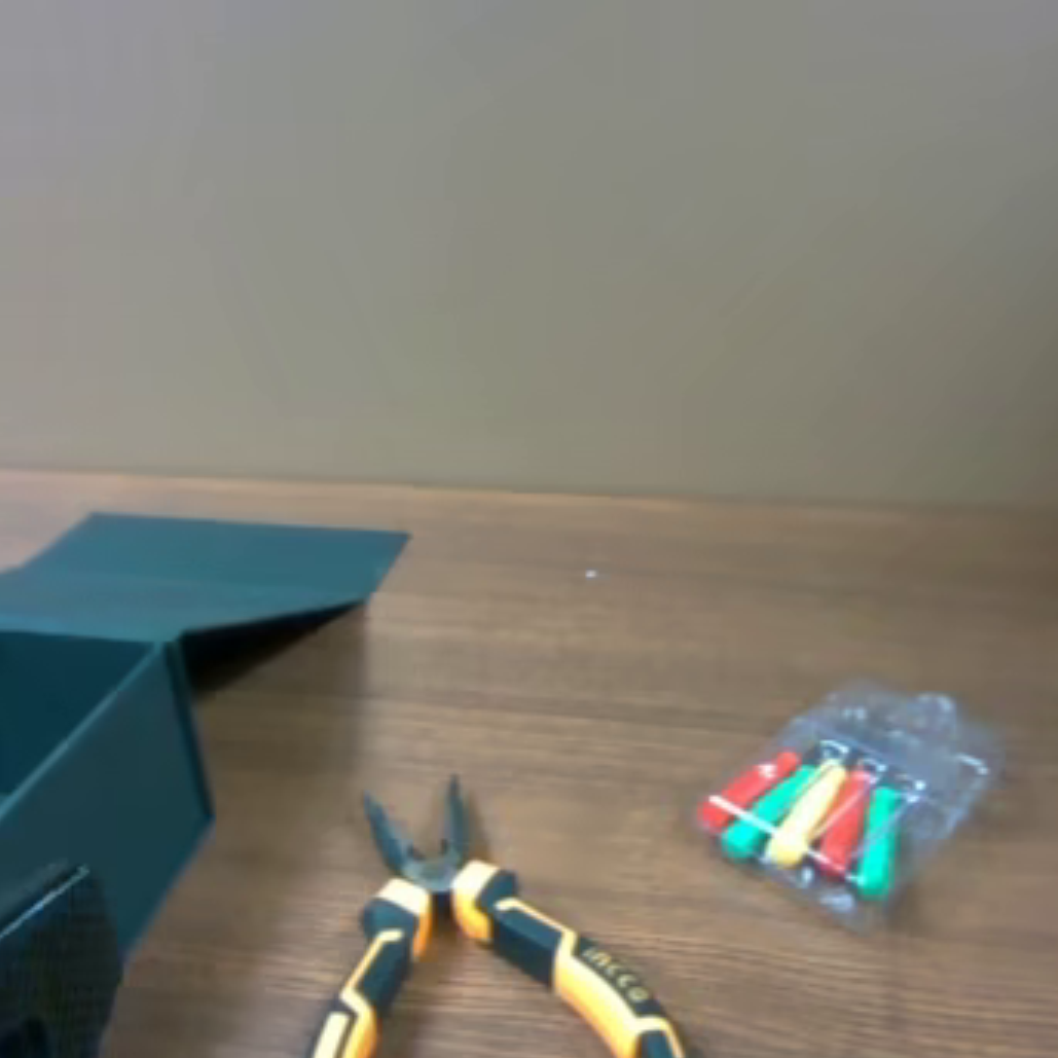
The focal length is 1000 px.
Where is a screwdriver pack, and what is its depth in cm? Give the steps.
Position in the image: (862, 788)
Edges: (785, 731), (930, 856)
Apparent size = √((930 - 785)² + (856 - 731)²) = 191 px
True size ≈ 7.0 cm
Depth = focal length · true size / apparent size = 1000 · 7.0 / 191 = 36.6 cm
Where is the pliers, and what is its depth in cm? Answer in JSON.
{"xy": [448, 883], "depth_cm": 32.4}
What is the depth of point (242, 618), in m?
0.463
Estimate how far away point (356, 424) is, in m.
0.638
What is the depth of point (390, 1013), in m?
0.298
